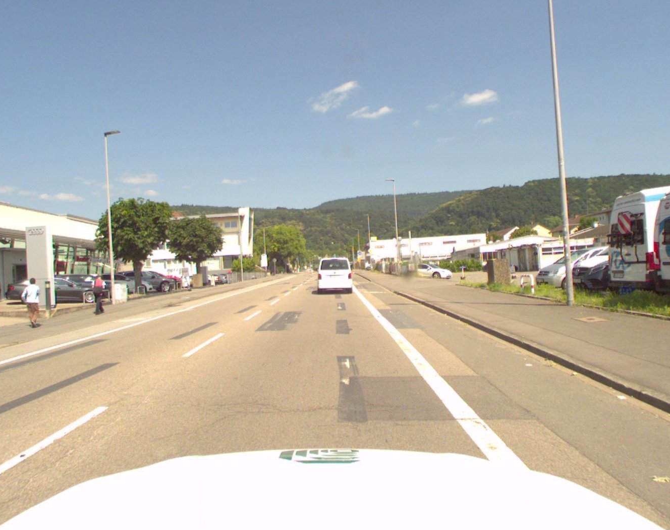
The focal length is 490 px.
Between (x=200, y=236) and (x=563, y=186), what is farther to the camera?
(x=200, y=236)

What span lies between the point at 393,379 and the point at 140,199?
94.0ft

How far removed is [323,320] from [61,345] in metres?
6.72

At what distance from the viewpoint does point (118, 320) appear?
19085 millimetres

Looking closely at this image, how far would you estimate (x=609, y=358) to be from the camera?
694 cm

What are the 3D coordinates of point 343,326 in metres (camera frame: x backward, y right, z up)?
(-12.07, 0.17, -1.49)

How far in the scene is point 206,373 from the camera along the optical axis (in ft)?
23.4

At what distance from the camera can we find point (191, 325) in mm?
14177

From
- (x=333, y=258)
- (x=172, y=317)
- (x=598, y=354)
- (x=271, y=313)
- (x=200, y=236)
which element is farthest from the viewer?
(x=200, y=236)

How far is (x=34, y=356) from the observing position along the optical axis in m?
10.2

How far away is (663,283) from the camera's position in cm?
1106

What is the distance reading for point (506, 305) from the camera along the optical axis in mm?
14602

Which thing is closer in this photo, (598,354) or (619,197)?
(598,354)

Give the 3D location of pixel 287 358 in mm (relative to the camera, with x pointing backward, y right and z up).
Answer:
(-8119, -813, -1534)

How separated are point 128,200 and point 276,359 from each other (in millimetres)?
24746

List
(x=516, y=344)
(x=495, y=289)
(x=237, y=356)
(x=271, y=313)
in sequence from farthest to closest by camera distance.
(x=495, y=289)
(x=271, y=313)
(x=516, y=344)
(x=237, y=356)

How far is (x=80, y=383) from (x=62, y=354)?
407 centimetres

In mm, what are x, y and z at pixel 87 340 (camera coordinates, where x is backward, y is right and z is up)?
(-12608, -6565, -1961)

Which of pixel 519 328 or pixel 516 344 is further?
pixel 519 328

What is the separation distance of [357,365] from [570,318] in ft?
19.2

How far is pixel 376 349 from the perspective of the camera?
29.0 feet

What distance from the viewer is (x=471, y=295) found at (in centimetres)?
1879

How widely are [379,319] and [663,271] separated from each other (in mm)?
6601
